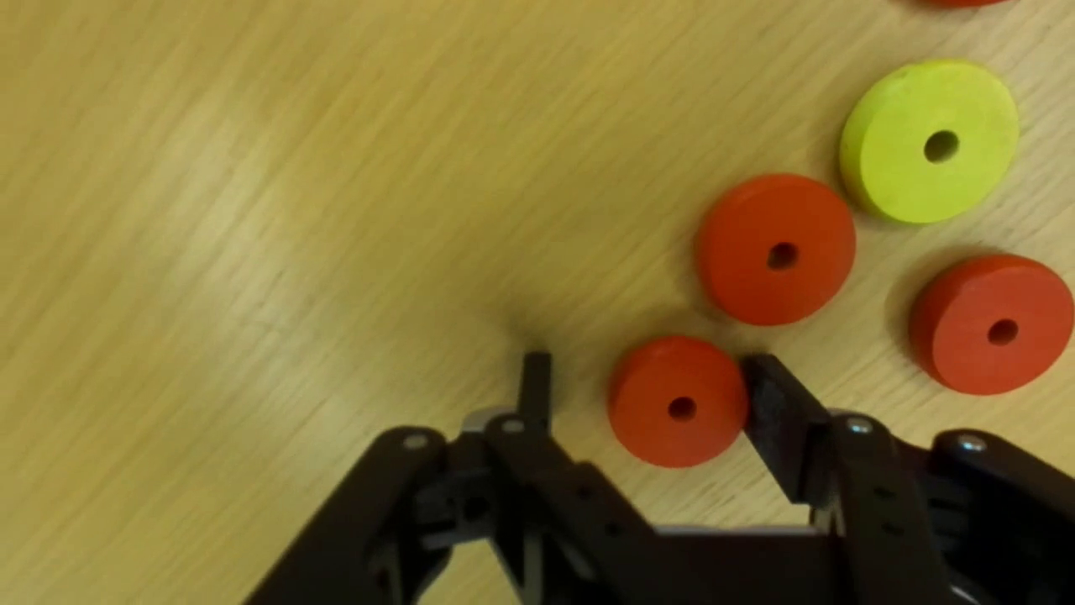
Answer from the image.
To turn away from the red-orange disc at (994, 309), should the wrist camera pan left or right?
Left.
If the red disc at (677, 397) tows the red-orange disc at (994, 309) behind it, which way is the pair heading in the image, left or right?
Left.
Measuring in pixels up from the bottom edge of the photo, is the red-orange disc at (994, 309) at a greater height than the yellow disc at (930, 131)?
No.
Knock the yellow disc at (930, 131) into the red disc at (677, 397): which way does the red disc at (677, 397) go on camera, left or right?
Left.
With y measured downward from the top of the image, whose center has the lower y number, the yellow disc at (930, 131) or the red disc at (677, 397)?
The yellow disc.
